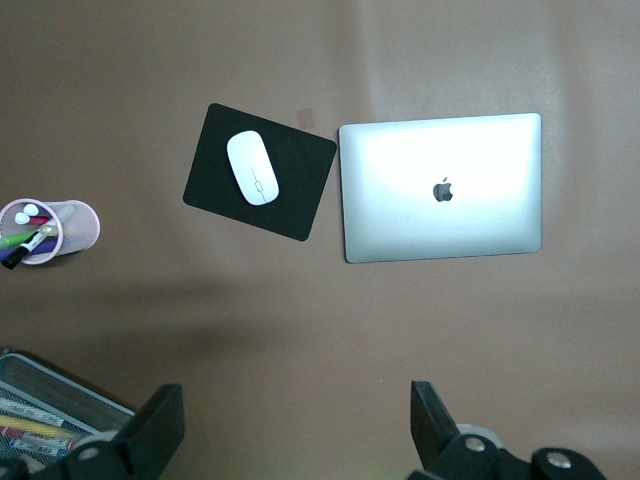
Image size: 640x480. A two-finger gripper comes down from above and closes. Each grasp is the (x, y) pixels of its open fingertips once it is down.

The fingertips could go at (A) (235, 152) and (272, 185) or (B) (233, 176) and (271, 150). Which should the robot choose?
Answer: B

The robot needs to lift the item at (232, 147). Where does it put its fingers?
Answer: [[231, 177], [277, 160]]

